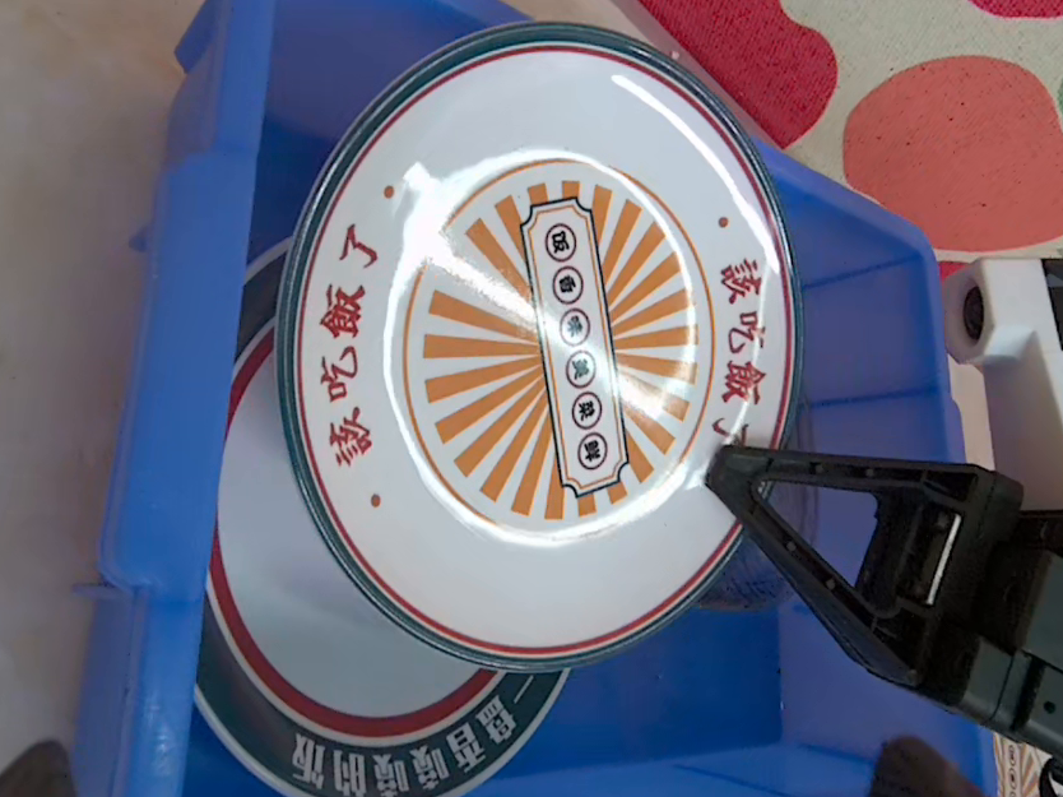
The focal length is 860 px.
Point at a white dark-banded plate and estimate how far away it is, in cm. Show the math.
Location: (534, 329)
Edge pixels: (493, 30), (583, 660)
Span in pixels = sqrt((583 - 493)^2 + (660 - 30)^2) = 636 px
Real span: about 17.7 cm
Distance = focal length * real span / span in pixels = 860 * 17.7 / 636 = 23.9 cm
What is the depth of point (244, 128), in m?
0.205
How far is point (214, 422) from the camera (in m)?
0.186
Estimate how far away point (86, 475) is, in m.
0.259
